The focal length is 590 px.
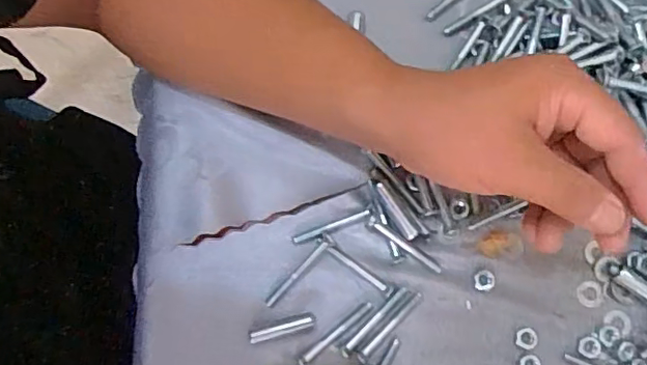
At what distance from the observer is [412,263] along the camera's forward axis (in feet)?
1.193

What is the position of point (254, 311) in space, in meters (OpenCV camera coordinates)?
(-0.042, 0.078, 0.357)

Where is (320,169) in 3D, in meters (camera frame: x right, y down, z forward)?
(-0.002, -0.008, 0.374)

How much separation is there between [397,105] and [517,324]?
16.7 centimetres

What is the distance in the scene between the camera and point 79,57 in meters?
1.192

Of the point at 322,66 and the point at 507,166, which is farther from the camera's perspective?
the point at 322,66

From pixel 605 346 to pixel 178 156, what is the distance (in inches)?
11.38

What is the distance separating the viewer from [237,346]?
1.165ft

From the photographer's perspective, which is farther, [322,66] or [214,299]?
[214,299]

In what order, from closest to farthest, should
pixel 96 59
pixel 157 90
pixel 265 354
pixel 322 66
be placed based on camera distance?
pixel 322 66 → pixel 265 354 → pixel 157 90 → pixel 96 59

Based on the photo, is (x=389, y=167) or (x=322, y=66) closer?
(x=322, y=66)

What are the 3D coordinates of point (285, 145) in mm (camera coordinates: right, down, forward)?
(-24, -23, 376)

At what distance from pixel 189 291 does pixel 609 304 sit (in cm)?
25.9

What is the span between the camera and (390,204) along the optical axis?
0.366 m

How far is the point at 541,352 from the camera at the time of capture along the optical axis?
0.357 metres

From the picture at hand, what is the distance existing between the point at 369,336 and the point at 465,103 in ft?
0.514

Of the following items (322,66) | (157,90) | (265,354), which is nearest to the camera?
(322,66)

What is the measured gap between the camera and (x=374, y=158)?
1.235ft

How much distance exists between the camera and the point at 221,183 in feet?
1.221

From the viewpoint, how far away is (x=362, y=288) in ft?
1.181

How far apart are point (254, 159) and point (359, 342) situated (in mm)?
130

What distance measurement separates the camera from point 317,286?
1.184ft
